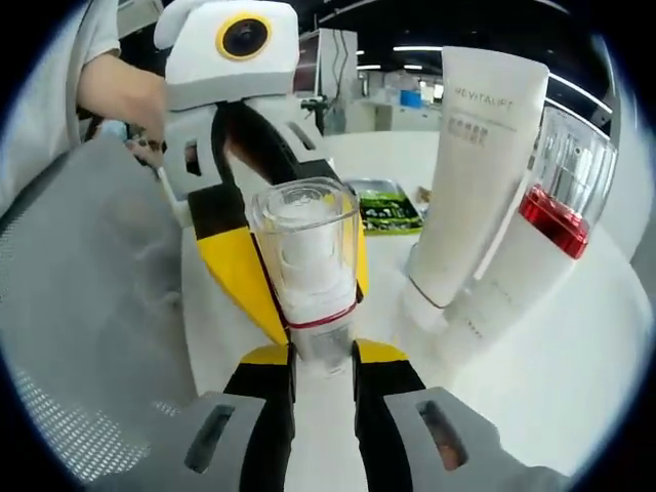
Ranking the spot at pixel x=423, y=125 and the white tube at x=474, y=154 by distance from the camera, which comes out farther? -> the spot at pixel x=423, y=125
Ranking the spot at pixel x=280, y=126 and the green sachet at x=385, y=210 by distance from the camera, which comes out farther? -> the green sachet at x=385, y=210
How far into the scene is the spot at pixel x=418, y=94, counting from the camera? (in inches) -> 89 in
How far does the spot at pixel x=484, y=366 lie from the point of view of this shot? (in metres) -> 0.12 m
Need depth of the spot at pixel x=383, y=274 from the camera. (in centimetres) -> 20 cm
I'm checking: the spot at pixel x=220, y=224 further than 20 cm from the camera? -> no
